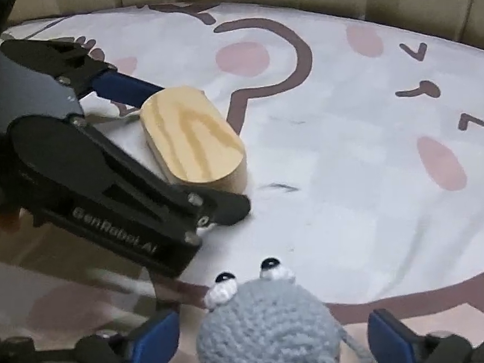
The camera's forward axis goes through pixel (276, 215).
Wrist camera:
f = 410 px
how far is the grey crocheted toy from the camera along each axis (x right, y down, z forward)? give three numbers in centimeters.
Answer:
-0.2, 3.6, 10.8
